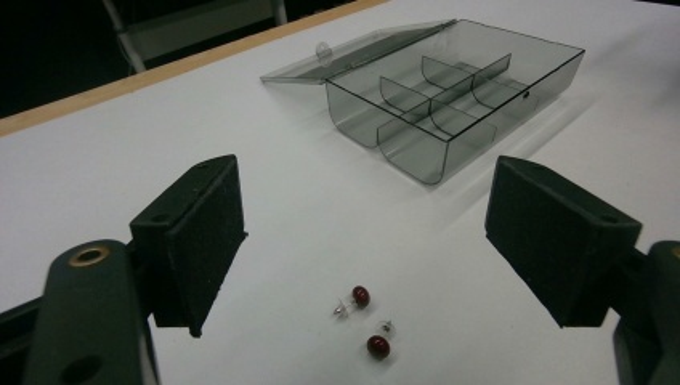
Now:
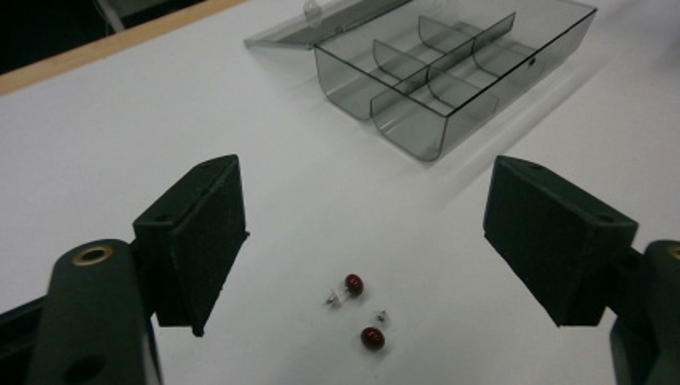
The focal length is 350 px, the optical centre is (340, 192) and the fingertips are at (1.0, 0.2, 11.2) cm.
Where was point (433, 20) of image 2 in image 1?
[436, 60]
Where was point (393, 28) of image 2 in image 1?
[398, 66]
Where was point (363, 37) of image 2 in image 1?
[371, 74]
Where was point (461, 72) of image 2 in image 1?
[462, 106]
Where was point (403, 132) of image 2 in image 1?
[407, 158]
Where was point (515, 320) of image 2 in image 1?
[517, 331]
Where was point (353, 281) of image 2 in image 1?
[359, 293]
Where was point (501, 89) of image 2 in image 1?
[497, 119]
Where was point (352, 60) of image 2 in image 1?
[361, 93]
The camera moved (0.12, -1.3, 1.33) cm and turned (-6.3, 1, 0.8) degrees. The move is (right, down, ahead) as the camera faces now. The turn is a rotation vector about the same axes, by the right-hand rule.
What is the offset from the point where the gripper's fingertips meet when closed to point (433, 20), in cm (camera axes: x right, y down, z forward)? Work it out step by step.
Match in image 1: (436, 60)
Lens distortion: small
With the camera's turn undone = (436, 60) rotated by (6.3, -1, -0.8) degrees = (432, 13)
Disparity in y = 13 - 20 = -7 px, too small to triangulate
Estimated depth: about 31.3 cm
Right of the camera: about 8.5 cm
Down from the camera: about -15.6 cm
Offset = (right, down, depth) - fingertips = (8.5, -15.6, 31.3) - (1.0, 0.2, 11.2) = (7.5, -15.8, 20.1) cm
Is that point where the fingertips would close? no
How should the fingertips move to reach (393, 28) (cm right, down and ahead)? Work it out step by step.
Match in image 1: (398, 66)
Lens distortion: small
With the camera's turn undone = (398, 66) rotated by (6.3, -1, -0.8) degrees = (392, 20)
Disparity in y = 20 - 28 = -8 px, too small to triangulate
Estimated depth: about 30.8 cm
Right of the camera: about 4.8 cm
Down from the camera: about -14.6 cm
Offset = (right, down, depth) - fingertips = (4.8, -14.6, 30.8) - (1.0, 0.2, 11.2) = (3.8, -14.8, 19.6) cm
Is that point where the fingertips would close? no
